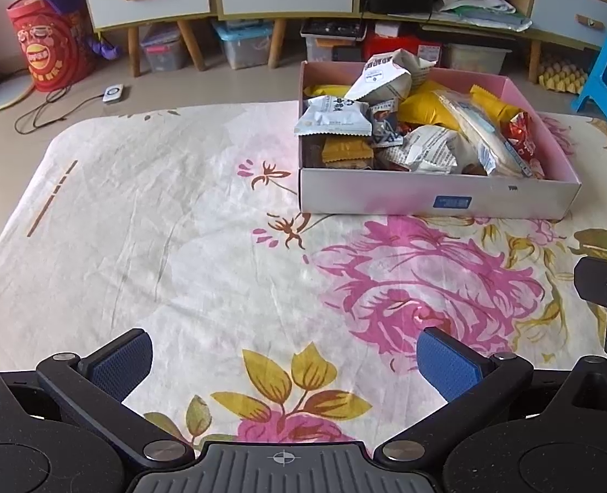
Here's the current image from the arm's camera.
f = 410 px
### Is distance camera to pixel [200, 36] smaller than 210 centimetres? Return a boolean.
true

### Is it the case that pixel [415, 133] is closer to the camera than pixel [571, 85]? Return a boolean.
true

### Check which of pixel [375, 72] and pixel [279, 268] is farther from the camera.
pixel [375, 72]

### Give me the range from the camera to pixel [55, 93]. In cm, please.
113.2 centimetres

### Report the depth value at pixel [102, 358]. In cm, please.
9.9 centimetres

